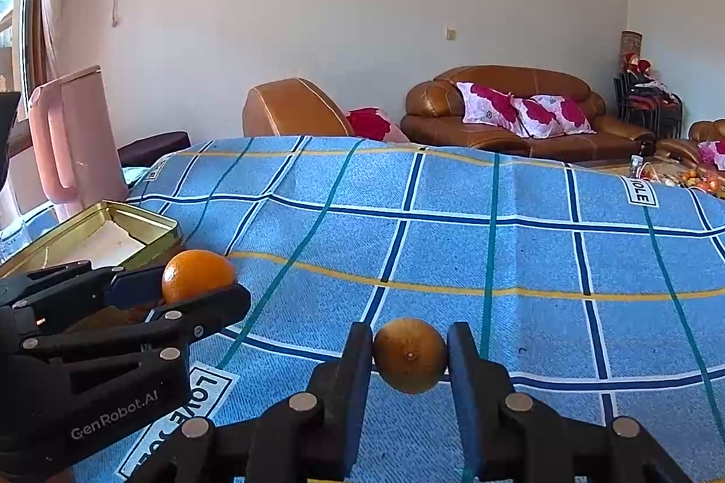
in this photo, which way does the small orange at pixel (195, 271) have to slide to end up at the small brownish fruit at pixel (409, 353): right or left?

Right

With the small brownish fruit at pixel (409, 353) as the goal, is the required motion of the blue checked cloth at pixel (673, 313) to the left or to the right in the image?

Left

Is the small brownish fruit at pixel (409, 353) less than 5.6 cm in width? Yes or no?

Yes

